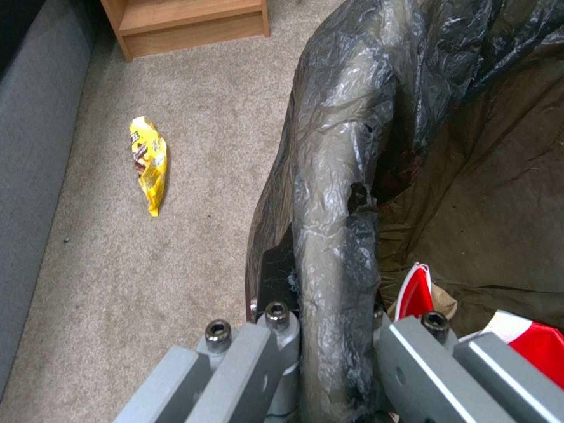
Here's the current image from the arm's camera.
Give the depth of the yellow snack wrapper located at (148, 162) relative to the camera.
0.639 m
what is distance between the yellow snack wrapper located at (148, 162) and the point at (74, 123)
0.262 m
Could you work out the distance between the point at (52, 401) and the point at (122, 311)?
0.133 m
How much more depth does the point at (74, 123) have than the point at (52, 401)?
0.276 m
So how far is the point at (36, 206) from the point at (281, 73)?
0.552 m
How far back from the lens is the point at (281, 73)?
0.765 m
